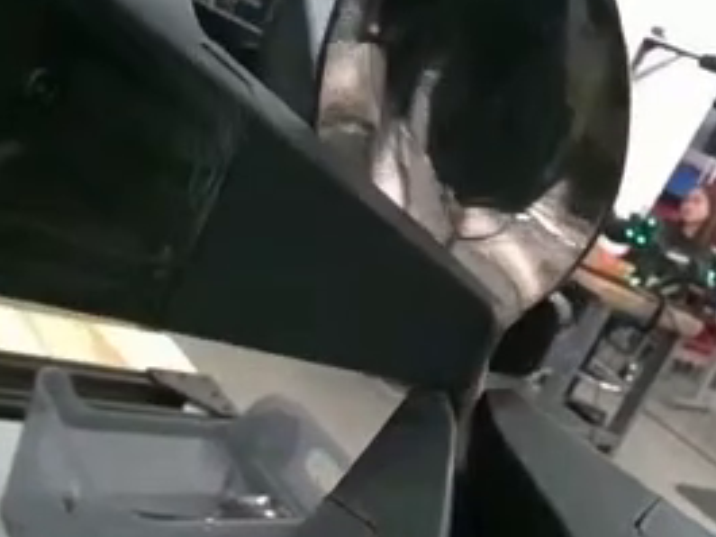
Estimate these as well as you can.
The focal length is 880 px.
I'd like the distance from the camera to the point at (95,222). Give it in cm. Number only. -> 11.3
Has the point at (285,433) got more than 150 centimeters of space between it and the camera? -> no
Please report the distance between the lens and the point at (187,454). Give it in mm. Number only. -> 600
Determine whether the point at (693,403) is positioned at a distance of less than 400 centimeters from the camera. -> no
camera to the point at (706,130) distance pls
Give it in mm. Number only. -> 4456
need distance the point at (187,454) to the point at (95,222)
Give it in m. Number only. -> 0.511
